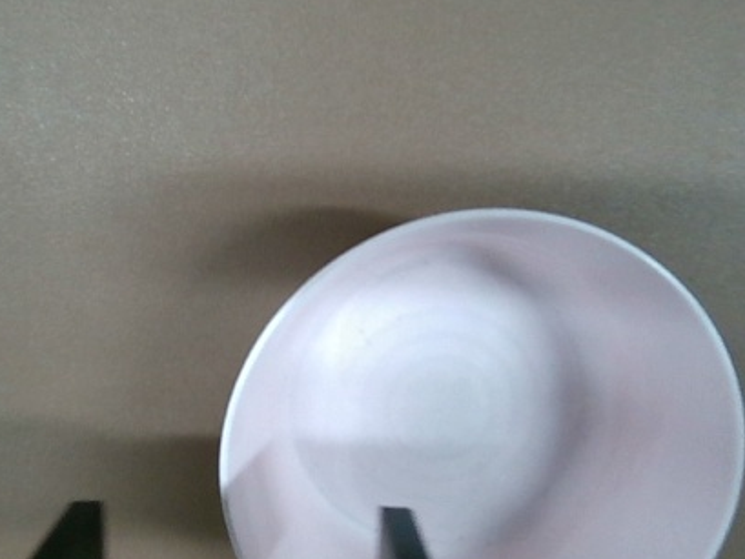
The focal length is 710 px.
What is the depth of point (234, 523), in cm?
15.7
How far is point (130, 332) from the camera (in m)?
0.20
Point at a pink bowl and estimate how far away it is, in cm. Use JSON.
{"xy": [498, 421], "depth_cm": 19.9}
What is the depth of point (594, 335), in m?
0.18
